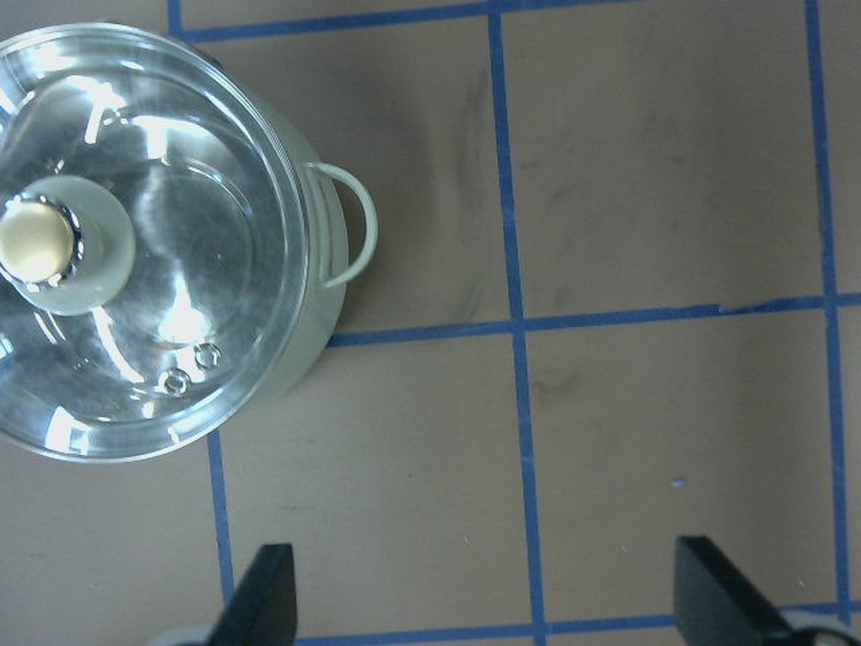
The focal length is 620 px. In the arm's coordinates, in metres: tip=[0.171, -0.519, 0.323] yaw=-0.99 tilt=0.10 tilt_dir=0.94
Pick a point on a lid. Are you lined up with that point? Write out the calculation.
Lid: pixel (154, 225)
Where the gripper would land: (465, 397)
Error right in the picture ≈ -0.186 m
Error up in the picture ≈ 0.119 m
Picture right, in the arm's axes = (cos(yaw), sin(yaw)) = (cos(-0.99), sin(-0.99)) = (0.549, -0.836)
Picture up, in the arm's axes = (-sin(yaw), cos(yaw)) = (0.836, 0.549)
Move = error right * picture right + error up * picture up = -0.186 * (0.549, -0.836) + 0.119 * (0.836, 0.549) = (-0.003, 0.221) m
Goal = tip + move = (0.171, -0.519) + (-0.003, 0.221) = (0.168, -0.298) m
Length of the move = sqrt((-0.003)^2 + 0.221^2) = 0.221 m
Lined up (within 0.02 m)? 0.221 >= 0.02, so no
